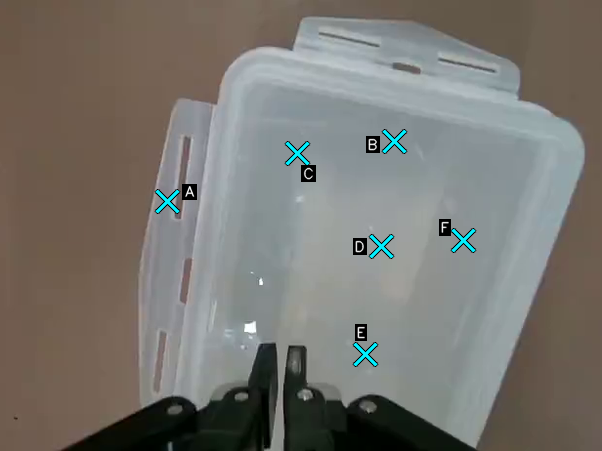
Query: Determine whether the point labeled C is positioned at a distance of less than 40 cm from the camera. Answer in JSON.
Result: {"estimate": true}
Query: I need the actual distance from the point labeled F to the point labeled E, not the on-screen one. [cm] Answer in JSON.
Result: {"estimate_cm": 12.2}
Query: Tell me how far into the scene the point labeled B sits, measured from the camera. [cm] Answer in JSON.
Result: {"estimate_cm": 26.2}
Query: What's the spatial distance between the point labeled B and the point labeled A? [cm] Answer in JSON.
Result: {"estimate_cm": 17.3}
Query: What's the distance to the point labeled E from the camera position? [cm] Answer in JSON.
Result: {"estimate_cm": 31.1}
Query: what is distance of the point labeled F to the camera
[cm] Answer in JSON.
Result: {"estimate_cm": 27.0}
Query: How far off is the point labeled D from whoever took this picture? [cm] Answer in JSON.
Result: {"estimate_cm": 29.1}
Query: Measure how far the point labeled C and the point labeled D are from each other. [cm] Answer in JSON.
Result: {"estimate_cm": 9.6}
